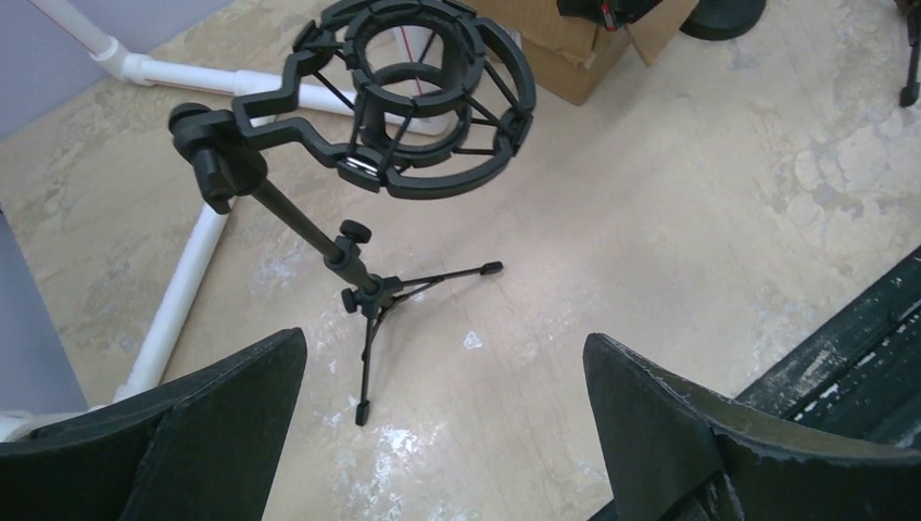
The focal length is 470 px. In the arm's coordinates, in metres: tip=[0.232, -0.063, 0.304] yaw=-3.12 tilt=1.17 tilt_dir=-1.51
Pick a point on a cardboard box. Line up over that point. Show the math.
Cardboard box: pixel (573, 51)
Going straight down, the gripper lands at: (489, 393)
Error right in the image ≈ 0.085 m
Error up in the image ≈ 0.295 m
Image right, in the arm's axes = (cos(yaw), sin(yaw)) = (cos(-3.12), sin(-3.12)) = (-1.000, -0.022)
Image up, in the arm's axes = (-sin(yaw), cos(yaw)) = (0.022, -1.000)
Move = error right × image right + error up × image up = 0.085 × (-1.000, -0.022) + 0.295 × (0.022, -1.000) = (-0.079, -0.297) m
New position = tip + move = (0.232, -0.063) + (-0.079, -0.297) = (0.153, -0.360) m
Length of the move = √((-0.079)² + (-0.297)²) = 0.307 m
Lined up to begin with (within 0.02 m)? 0.307 ≥ 0.02, so no
